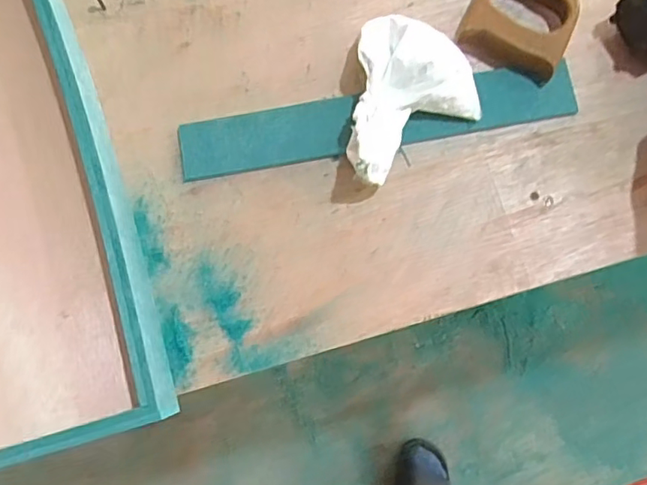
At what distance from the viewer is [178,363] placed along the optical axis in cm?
46.9

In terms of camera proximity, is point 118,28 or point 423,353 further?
point 423,353

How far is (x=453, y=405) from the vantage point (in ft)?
3.999

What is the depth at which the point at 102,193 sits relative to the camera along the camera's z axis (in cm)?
44.4

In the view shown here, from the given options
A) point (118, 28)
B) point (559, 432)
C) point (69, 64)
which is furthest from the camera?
point (559, 432)

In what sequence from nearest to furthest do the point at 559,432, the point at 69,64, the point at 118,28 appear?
the point at 69,64, the point at 118,28, the point at 559,432

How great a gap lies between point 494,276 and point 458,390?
0.818 meters

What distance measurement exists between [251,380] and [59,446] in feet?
2.717

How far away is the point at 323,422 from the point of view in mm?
1228

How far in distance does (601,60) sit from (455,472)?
93.2 centimetres

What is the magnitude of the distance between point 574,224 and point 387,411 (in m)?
0.831

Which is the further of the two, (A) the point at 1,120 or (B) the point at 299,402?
(B) the point at 299,402

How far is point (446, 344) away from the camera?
1.227m

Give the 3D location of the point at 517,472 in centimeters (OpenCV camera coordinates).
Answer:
(40.5, 48.0, 119.2)

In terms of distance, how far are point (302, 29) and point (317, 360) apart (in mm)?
847

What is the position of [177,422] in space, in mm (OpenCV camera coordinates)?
(-310, 381, 1212)

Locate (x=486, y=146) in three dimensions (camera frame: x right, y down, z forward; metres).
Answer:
(0.141, -0.083, 0.494)

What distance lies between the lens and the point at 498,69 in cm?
49.8

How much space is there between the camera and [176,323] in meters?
0.476

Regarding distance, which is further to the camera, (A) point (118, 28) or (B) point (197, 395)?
(B) point (197, 395)

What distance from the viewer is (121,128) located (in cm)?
50.4

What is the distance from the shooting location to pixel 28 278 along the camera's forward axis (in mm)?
470

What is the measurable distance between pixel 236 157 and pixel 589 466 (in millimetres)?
1073
